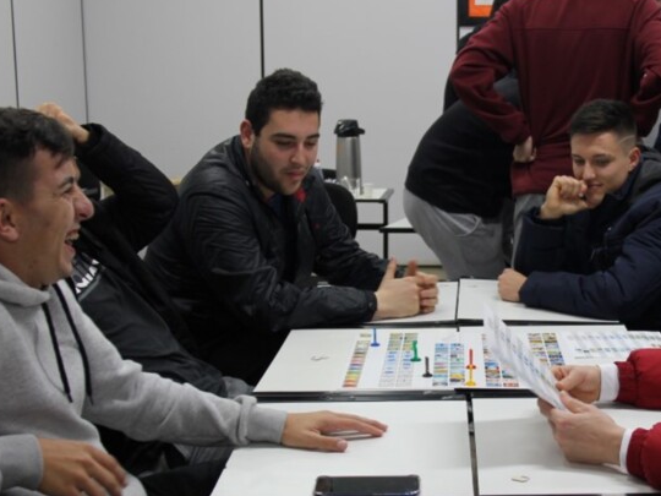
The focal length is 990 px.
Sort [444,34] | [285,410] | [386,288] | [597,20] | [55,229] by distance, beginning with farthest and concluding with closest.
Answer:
[444,34] → [597,20] → [386,288] → [285,410] → [55,229]

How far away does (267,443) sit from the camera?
1714mm

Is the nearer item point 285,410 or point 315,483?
point 315,483

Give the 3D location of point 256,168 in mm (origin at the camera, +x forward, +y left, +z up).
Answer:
(2757, 199, 216)

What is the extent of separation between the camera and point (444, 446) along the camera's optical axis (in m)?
1.63

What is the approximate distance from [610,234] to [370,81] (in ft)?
13.0

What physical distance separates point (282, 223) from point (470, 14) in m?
3.90

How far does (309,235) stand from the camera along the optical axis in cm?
300

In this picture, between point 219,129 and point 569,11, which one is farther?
point 219,129

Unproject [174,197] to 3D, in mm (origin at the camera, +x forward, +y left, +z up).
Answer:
(2710, 412, 132)

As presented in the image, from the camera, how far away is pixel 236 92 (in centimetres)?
661

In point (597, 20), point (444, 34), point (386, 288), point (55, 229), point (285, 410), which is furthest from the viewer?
point (444, 34)

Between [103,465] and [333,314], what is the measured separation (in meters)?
1.24

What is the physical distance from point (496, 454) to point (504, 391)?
34 cm

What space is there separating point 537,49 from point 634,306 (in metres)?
1.15

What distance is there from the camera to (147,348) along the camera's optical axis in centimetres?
211

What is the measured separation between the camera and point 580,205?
2812mm

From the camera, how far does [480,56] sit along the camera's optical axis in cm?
336

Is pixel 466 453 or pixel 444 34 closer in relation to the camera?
pixel 466 453

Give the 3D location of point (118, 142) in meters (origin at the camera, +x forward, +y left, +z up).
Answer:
(2.60, 0.53, 0.26)

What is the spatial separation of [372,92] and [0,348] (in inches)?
209

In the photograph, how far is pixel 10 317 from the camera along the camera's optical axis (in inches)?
55.4

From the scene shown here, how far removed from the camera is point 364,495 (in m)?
1.45
